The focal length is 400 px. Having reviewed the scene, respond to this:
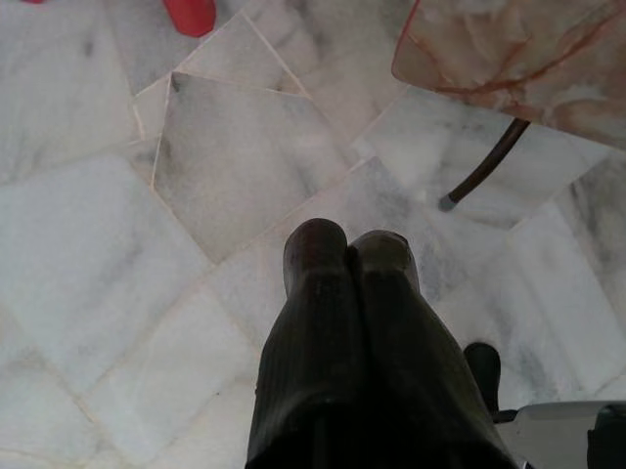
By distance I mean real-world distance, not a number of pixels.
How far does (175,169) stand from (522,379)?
674 mm

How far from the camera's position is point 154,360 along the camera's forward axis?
626 millimetres

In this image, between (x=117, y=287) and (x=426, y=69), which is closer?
(x=426, y=69)

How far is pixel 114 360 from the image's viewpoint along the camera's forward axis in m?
0.624

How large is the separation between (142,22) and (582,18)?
0.666 meters

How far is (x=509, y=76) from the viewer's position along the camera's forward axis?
388 mm

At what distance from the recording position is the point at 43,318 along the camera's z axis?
0.627 meters

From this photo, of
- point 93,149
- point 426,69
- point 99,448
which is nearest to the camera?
point 426,69

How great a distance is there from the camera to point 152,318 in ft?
2.079

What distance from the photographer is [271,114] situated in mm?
687

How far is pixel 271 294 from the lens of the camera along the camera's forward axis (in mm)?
646

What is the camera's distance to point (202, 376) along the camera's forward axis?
626mm

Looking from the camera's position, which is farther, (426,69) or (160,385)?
(160,385)

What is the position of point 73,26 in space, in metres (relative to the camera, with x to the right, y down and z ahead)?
(-0.403, -0.357, 0.689)

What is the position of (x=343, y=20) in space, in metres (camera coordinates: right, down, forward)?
(0.063, -0.388, 0.720)

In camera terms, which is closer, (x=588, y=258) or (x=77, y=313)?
(x=77, y=313)

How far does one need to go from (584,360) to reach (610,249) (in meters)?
0.198

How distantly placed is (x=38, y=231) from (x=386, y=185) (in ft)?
1.879

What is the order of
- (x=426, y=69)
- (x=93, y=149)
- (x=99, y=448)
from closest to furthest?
(x=426, y=69)
(x=99, y=448)
(x=93, y=149)

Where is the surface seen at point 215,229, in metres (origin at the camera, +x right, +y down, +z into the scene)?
(-0.154, -0.008, 0.657)

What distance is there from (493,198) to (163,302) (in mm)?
580

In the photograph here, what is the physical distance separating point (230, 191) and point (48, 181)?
0.295 m

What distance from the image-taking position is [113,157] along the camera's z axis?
664 mm
